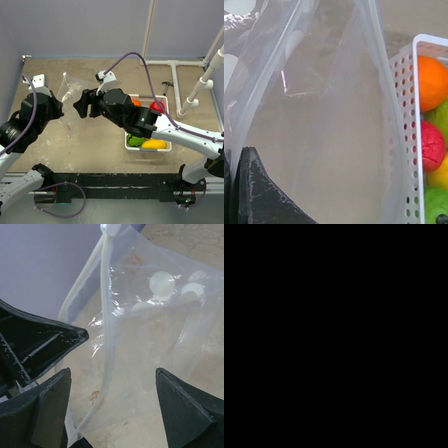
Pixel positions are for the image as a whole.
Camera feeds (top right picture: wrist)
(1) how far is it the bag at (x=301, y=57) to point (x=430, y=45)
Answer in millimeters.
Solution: 168 mm
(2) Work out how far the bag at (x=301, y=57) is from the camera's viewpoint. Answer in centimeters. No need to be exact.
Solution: 49 cm
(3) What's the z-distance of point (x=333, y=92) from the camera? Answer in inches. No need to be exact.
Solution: 20 in
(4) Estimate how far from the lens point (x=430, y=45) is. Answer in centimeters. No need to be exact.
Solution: 50 cm
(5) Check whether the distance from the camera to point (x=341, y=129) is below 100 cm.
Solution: yes
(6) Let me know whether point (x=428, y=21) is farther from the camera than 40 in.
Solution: no
